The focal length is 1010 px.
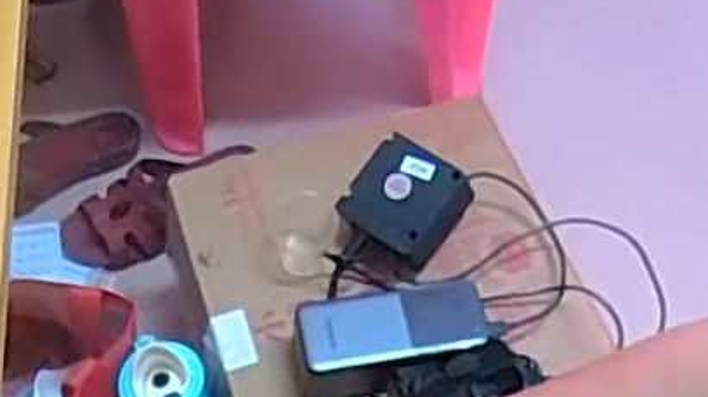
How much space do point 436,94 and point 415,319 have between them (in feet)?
1.633

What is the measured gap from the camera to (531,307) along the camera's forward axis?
758 millimetres

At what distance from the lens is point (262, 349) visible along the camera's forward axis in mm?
739

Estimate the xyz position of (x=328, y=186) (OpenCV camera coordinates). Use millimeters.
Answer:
(-19, -10, 764)

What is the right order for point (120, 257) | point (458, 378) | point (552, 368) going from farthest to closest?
1. point (120, 257)
2. point (552, 368)
3. point (458, 378)

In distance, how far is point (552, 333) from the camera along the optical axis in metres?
0.748

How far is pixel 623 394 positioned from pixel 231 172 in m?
0.475

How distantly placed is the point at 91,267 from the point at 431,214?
41.6 centimetres

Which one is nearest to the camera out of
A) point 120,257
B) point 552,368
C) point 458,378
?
point 458,378

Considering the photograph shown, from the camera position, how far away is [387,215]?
0.743 meters

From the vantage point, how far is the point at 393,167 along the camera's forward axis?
2.467ft

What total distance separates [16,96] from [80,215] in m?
0.500

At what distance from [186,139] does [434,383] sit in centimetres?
56.9

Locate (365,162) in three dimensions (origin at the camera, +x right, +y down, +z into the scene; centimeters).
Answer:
(0.9, -2.9, 78.1)

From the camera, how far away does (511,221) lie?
2.610 ft

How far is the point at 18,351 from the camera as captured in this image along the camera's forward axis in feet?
3.012

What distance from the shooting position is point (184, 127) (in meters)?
1.137

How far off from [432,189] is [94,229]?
0.417 metres

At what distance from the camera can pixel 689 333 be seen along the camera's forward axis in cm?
40.4

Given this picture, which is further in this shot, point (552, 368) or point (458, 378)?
point (552, 368)

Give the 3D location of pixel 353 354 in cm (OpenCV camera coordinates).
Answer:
(-0.1, 10.4, 69.0)

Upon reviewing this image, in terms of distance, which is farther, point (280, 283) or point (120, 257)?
point (120, 257)
